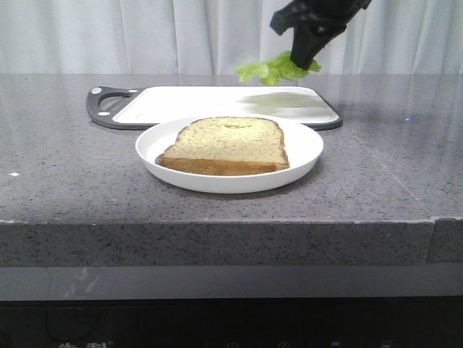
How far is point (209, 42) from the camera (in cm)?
83.6
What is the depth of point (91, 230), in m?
0.26
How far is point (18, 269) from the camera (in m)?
0.30
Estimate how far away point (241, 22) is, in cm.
80.9
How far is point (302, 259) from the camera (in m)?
0.27
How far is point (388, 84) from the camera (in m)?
0.88
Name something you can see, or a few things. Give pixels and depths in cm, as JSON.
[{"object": "white round plate", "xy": [304, 148], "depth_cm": 37.7}]
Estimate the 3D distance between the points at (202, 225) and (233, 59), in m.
0.65
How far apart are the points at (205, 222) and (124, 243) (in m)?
0.06
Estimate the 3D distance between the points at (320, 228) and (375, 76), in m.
0.70
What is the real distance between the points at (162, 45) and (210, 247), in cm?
66.9
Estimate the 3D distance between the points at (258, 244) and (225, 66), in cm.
64.7
